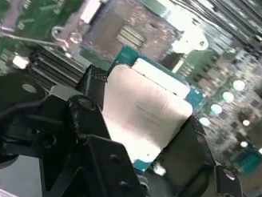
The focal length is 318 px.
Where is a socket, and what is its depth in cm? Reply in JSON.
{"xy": [130, 23], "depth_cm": 23.3}
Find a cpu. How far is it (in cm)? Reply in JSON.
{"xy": [147, 114], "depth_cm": 15.0}
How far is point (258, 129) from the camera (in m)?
0.280
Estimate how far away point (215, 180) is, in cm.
11.7
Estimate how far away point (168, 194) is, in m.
0.297
